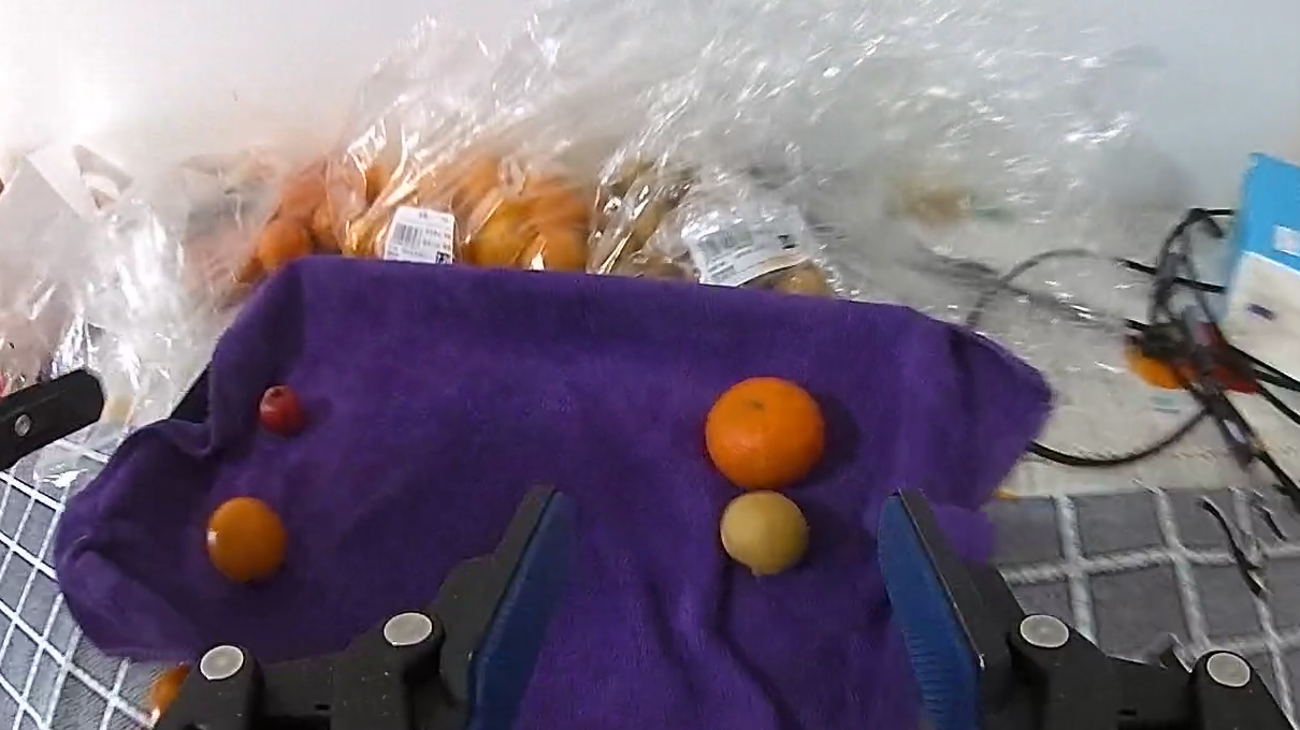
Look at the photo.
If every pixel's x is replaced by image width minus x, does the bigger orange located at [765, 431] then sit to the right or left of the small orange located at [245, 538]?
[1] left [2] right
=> 1
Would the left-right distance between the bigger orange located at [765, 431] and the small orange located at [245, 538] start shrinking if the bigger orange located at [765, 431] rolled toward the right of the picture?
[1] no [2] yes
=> 1
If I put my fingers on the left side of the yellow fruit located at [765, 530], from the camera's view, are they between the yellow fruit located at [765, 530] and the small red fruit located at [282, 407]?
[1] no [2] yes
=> 2
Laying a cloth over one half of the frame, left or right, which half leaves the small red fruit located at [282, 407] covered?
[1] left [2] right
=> 1
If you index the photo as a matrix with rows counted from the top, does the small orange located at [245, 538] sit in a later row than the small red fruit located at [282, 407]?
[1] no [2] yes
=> 2
